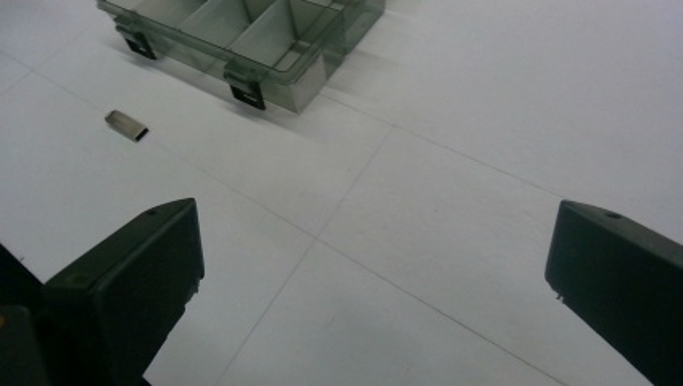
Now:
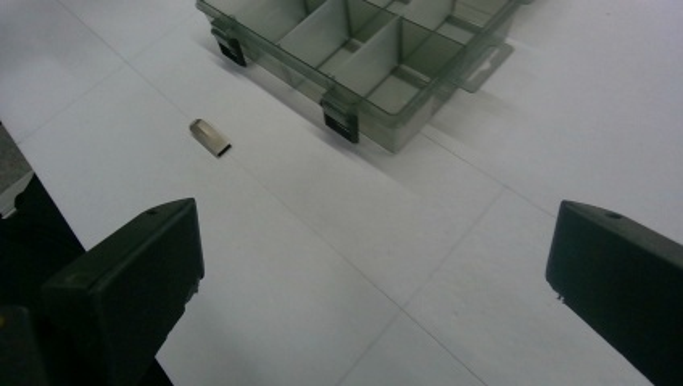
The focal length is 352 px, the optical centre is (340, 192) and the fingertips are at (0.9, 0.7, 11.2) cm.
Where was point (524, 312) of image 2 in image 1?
[418, 220]
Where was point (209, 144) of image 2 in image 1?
[126, 131]
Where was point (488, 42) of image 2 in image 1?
[363, 8]
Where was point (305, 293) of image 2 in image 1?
[229, 242]
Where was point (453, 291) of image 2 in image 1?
[358, 215]
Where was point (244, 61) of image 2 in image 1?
[153, 55]
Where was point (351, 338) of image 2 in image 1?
[274, 270]
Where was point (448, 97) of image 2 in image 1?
[340, 62]
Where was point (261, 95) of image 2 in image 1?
[173, 83]
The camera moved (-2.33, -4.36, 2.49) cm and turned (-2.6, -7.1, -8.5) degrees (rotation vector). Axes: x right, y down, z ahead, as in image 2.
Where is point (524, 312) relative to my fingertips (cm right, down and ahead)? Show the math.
In image 1: (418, 220)
Lens distortion: small
Corrected for the turn = (418, 220) rotated by (2.6, 7.1, 8.5) degrees = (461, 220)
Disparity in y = 220 - 312 = -92 px
Pixels from centre = 220 - 192 = 28 px
Depth = (focal length * move down - pixels from centre * move ahead) / disparity = (352 * (-4.36) - 28 * 2.49) / (-92) = (-1534.72 - 69.72) / (-92) = -1604.44 / (-92) = 17.4 cm
Right of the camera = (x - centre x) * depth / focal length = (524 - 340) * 17.4 / 352 = 9.1 cm
Down from the camera = (y - centre y) * depth / focal length = (312 - 192) * 17.4 / 352 = 5.9 cm
Offset = (right, down, depth) - fingertips = (9.1, 5.9, 17.4) - (0.9, 0.7, 11.2) = (8.2, 5.2, 6.2) cm
Is that point where the fingertips would close? no
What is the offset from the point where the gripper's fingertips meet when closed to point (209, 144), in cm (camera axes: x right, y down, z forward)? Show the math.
In image 1: (126, 131)
Lens distortion: small
Corrected for the turn = (126, 131) rotated by (2.6, 7.1, 8.5) degrees = (191, 92)
Disparity in y = 92 - 144 = -52 px
Pixels from centre = 92 - 192 = -100 px
Depth = (focal length * move down - pixels from centre * move ahead) / disparity = (352 * (-4.36) - (-100) * 2.49) / (-52) = (-1534.72 - (-249)) / (-52) = -1285.72 / (-52) = 24.7 cm
Right of the camera = (x - centre x) * depth / focal length = (209 - 340) * 24.7 / 352 = -9.2 cm
Down from the camera = (y - centre y) * depth / focal length = (144 - 192) * 24.7 / 352 = -3.4 cm
Offset = (right, down, depth) - fingertips = (-9.2, -3.4, 24.7) - (0.9, 0.7, 11.2) = (-10.1, -4.1, 13.5) cm
Is that point where the fingertips would close? no
